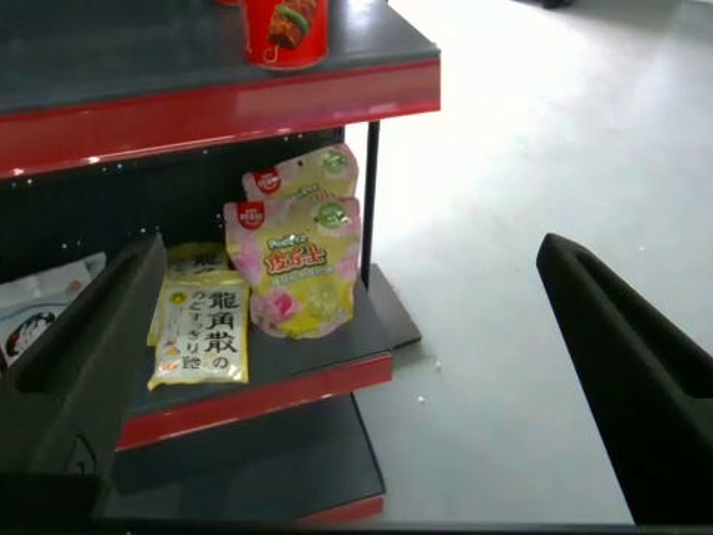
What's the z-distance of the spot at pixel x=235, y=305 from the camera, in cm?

71.3 cm.

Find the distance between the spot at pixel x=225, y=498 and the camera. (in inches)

37.1 in.

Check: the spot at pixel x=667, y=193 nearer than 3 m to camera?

Yes.

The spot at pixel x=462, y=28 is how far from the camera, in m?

2.825 m.

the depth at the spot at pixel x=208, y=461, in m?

0.985 m.

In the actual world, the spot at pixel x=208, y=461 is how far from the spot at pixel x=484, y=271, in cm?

107.1 cm.

